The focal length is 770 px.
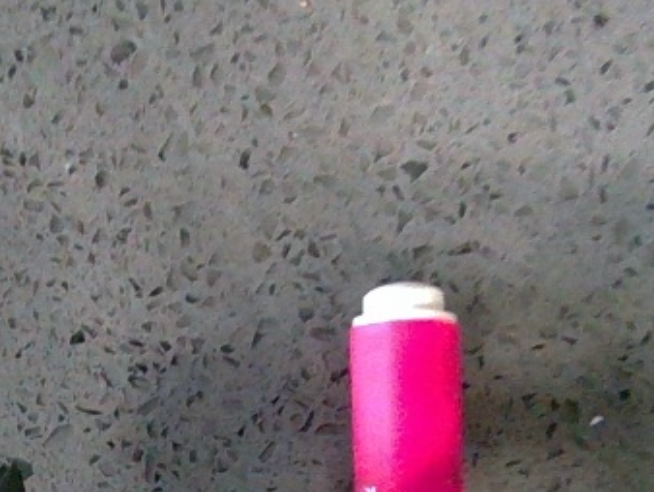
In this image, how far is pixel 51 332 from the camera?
118mm

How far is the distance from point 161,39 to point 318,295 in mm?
49

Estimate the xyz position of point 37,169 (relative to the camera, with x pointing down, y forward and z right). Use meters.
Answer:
(-0.012, 0.123, -0.047)

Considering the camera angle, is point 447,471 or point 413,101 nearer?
point 447,471

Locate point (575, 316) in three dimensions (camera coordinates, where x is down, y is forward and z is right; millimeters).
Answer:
(11, 116, 37)

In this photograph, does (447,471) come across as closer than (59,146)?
Yes

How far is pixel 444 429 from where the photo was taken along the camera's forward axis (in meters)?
0.103

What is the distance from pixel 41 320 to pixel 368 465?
56mm

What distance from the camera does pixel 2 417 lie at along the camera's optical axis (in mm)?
115

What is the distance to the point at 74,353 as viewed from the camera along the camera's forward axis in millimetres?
117

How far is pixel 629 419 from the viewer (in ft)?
0.373

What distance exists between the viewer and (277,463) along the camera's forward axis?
11.3 centimetres

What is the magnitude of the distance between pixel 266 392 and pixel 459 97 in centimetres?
5.4

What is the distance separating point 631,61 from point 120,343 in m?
0.090

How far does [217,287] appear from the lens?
0.119 m

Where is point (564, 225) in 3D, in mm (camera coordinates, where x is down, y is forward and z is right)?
(-3, 119, 35)

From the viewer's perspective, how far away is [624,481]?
0.367 ft

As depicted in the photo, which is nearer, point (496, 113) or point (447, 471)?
point (447, 471)

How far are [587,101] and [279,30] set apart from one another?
4.9 centimetres

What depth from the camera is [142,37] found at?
128mm

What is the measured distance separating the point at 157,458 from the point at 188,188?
1.66 inches
